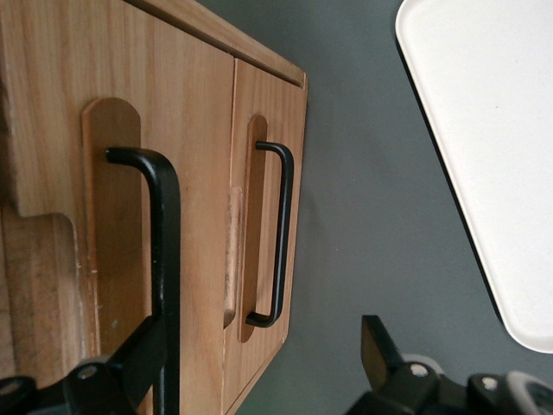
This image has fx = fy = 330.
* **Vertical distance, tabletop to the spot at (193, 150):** 0.221 m.
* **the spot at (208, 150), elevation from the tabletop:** 0.204 m.
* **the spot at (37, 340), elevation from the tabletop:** 0.317 m.
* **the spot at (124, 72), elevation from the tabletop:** 0.273 m.
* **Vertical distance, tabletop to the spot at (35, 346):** 0.318 m.
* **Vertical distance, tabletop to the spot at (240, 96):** 0.163 m.
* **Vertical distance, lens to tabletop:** 0.391 m.
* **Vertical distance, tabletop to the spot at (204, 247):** 0.206 m.
